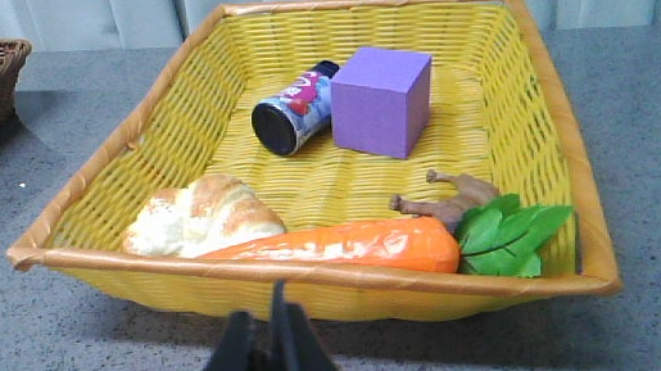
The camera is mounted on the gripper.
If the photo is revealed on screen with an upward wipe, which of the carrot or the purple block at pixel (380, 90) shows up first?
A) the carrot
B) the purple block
A)
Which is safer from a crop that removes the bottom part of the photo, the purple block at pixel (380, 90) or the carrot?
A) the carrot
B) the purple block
B)
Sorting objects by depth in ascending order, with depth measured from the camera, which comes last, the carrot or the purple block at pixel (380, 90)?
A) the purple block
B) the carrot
A)
